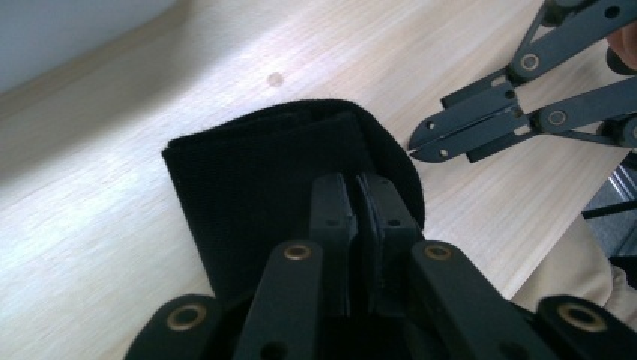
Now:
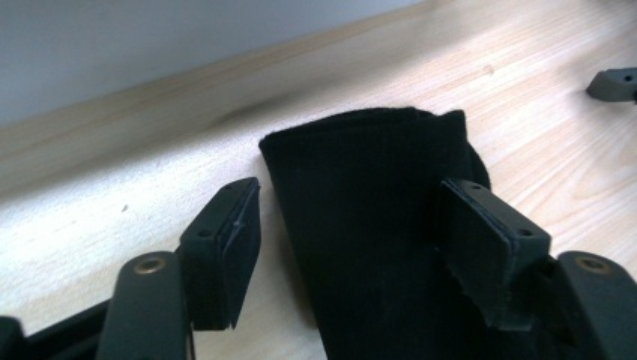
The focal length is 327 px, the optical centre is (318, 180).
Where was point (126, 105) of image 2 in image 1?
out of view
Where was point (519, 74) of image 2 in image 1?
[319, 73]
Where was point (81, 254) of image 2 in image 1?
out of view
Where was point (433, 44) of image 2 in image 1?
[191, 65]
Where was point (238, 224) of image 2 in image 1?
on the gripper
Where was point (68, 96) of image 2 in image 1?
out of view
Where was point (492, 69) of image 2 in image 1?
[280, 78]
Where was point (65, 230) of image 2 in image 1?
out of view
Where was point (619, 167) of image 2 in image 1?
hidden
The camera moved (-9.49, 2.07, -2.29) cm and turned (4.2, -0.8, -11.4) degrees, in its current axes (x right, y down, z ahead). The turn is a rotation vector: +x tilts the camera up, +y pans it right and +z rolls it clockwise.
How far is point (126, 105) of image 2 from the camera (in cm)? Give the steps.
Match in image 1: out of view, so can't triangulate
Depth by eye: about 11.4 cm
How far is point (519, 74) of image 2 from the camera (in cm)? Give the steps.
Match in image 1: (319, 73)
Lens distortion: small
Without the rotation = (319, 73) rotated by (-4.2, 0.8, 11.4) degrees = (342, 101)
Parallax in x = 342 - 519 = -177 px
Pixels from centre = 342 - 318 = 24 px
Depth = (focal length * move right - pixels from centre * move ahead) / parallax = (327 * (-9.49) - 24 * (-2.29)) / (-177) = (-3103.23 - (-54.96)) / (-177) = -3048.27 / (-177) = 17.2 cm
